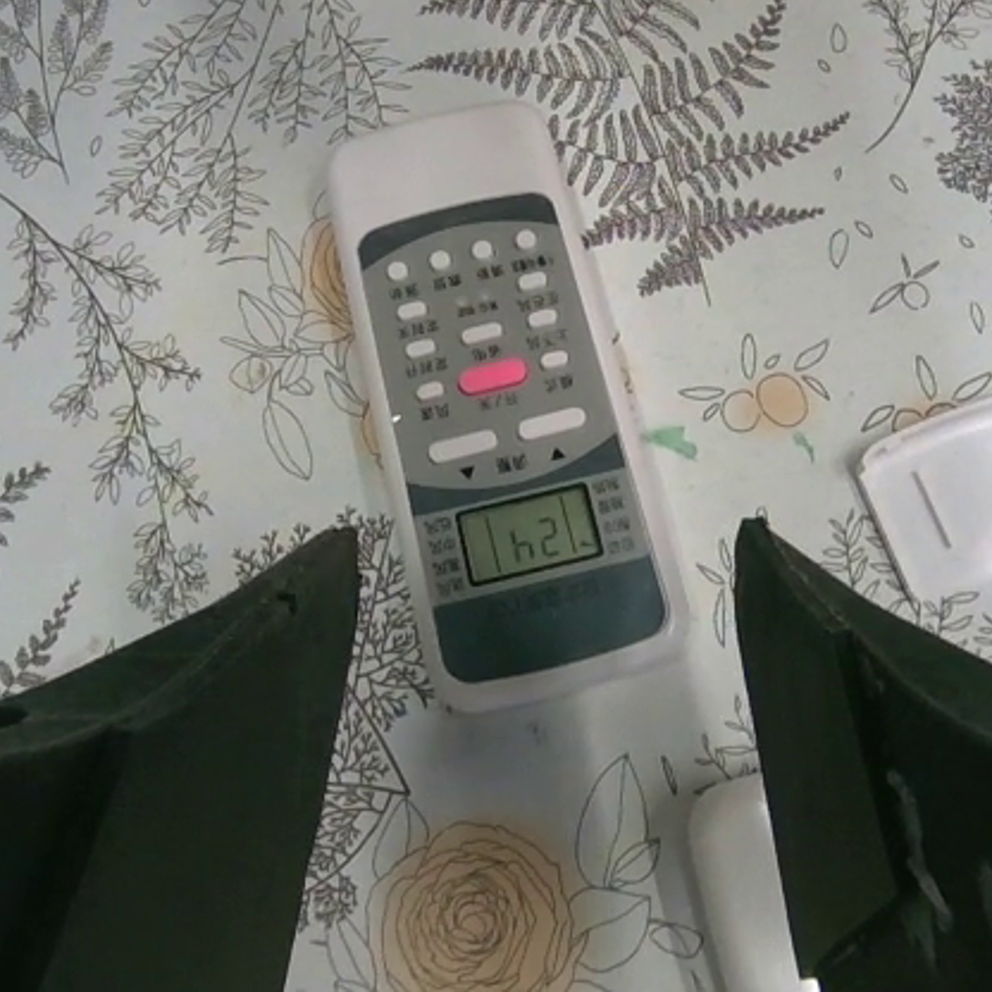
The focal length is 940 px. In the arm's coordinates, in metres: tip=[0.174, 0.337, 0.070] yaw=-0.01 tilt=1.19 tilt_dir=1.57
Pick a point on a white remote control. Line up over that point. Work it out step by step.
White remote control: at (540, 544)
Spot straight below the gripper: (552, 588)
Offset right in the image ≈ -0.003 m
Offset up in the image ≈ 0.009 m
Image right, in the arm's axes = (cos(yaw), sin(yaw)) = (cos(-0.01), sin(-0.01)) = (1.000, -0.010)
Image up, in the arm's axes = (-sin(yaw), cos(yaw)) = (0.010, 1.000)
Move = offset right × image right + offset up × image up = -0.003 × (1.000, -0.010) + 0.009 × (0.010, 1.000) = (-0.003, 0.009) m
Target = tip + move = (0.174, 0.337) + (-0.003, 0.009) = (0.171, 0.346) m
Length of the move = √((-0.003)² + 0.009²) = 0.009 m
Lined up to begin with (within 0.02 m)? 0.009 < 0.02, so yes
